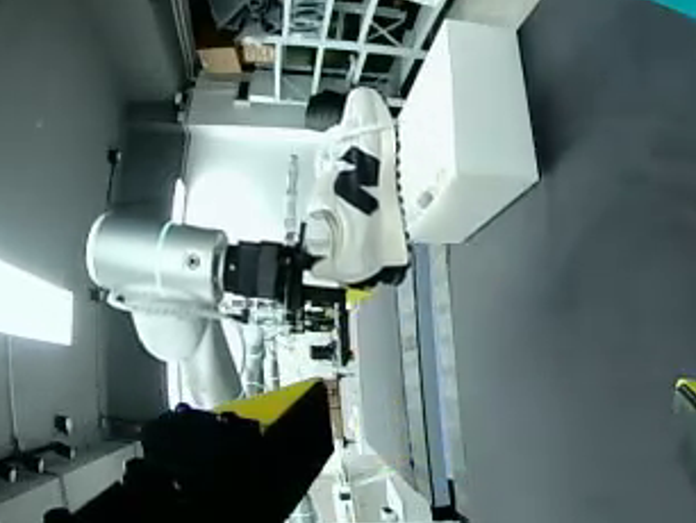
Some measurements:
Query: Tell me the depth offset from the shoe at [358, 212] to pixel [417, 371].
Result: 0.916 metres
Query: how much further back is pixel [162, 308] compared to pixel [624, 110]
Result: 0.125 metres
Query: Is pixel [374, 128] located more distant from the camera compared to pixel [385, 289]? Yes or no?
Result: no
Query: Depth check: is pixel [442, 342] in front of pixel [412, 112] from the camera's point of view? Yes or no?
Result: no
